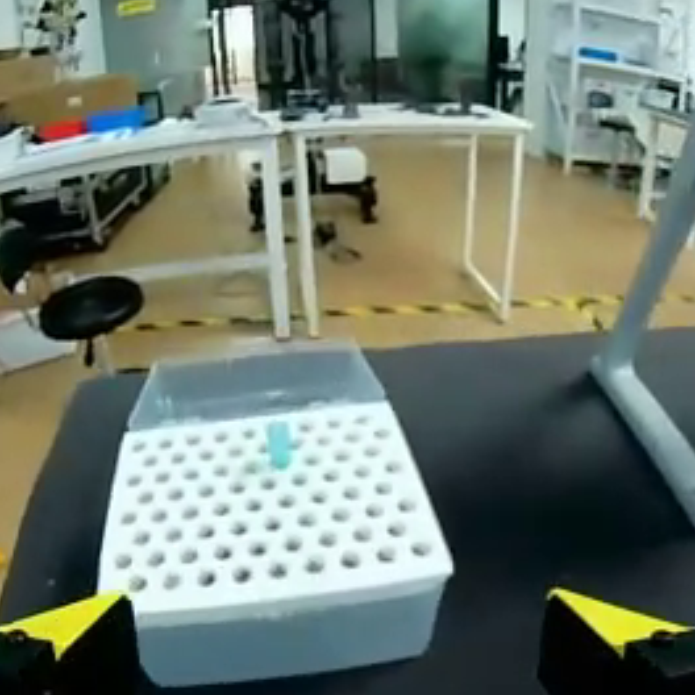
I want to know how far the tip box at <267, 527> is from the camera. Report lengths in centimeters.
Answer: roughly 21.1 cm
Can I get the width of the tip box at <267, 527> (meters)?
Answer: roughly 0.131 m
